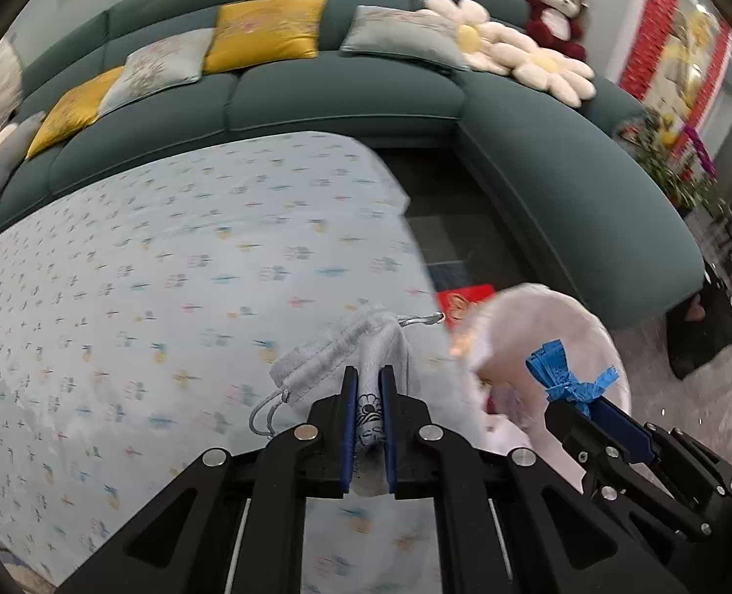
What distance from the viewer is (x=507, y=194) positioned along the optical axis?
0.645 meters

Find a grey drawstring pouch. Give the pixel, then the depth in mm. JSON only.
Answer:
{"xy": [341, 358], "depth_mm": 124}

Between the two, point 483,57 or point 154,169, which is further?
point 483,57

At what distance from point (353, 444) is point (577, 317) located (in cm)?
37.0

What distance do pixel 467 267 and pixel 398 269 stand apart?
65.7 centimetres

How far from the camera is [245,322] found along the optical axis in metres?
0.227

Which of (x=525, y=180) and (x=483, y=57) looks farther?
(x=483, y=57)

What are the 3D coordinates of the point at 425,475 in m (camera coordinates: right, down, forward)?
(0.015, 0.045, 0.065)

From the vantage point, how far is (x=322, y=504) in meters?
0.160

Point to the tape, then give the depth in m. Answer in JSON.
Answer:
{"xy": [564, 370], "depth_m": 0.133}

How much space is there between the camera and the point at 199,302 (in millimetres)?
232

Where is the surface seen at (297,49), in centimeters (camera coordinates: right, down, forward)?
(-22.6, -80.7, 71.6)

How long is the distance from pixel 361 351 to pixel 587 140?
0.961m

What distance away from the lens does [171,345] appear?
20.8 cm

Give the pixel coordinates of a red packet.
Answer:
(466, 302)

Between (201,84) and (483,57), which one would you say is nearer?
(201,84)

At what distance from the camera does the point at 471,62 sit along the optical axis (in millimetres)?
894

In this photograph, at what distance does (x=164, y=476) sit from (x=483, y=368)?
1.499ft

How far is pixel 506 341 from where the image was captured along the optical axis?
40.2 cm

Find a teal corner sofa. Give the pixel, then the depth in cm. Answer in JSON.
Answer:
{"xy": [348, 96], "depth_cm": 69.7}

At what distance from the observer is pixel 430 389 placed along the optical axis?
0.209m

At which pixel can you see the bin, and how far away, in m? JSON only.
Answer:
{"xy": [554, 321], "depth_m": 0.349}
